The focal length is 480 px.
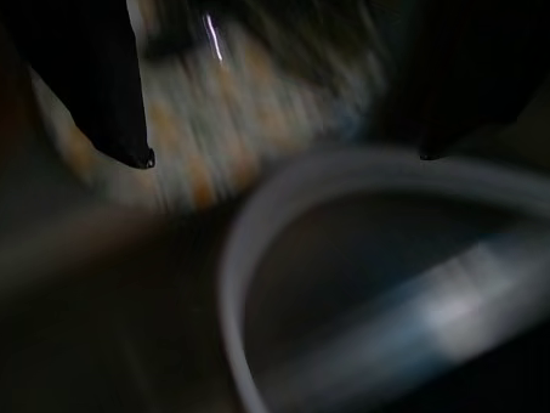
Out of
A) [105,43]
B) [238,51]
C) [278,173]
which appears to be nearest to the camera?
[105,43]

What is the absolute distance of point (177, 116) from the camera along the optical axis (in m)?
0.314

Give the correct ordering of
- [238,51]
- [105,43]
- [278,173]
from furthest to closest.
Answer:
[278,173] → [238,51] → [105,43]

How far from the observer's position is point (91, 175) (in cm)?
30.6

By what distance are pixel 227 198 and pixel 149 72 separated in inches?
4.31

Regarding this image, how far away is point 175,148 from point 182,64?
0.055 meters

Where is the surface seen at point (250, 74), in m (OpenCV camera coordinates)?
(-0.017, -0.087, 0.324)

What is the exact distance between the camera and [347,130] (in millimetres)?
374

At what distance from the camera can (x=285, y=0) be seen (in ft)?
0.998

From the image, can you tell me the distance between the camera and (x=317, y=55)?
33.4 centimetres

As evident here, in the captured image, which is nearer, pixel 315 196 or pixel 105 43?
pixel 105 43

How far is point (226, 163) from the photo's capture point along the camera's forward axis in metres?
0.347

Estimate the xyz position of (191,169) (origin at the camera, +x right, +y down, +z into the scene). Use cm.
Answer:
(-5.9, -2.6, 33.6)

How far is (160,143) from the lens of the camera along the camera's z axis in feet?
1.040

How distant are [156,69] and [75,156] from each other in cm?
7.3

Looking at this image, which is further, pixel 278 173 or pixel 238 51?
pixel 278 173

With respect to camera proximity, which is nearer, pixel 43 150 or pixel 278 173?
pixel 43 150

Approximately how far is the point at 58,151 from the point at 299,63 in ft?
0.562

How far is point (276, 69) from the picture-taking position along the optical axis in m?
0.329

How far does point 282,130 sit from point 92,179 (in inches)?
5.41

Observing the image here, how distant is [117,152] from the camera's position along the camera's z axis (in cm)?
9.9

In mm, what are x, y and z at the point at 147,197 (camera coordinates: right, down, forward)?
(-89, -6, 330)

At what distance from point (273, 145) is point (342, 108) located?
0.058 meters
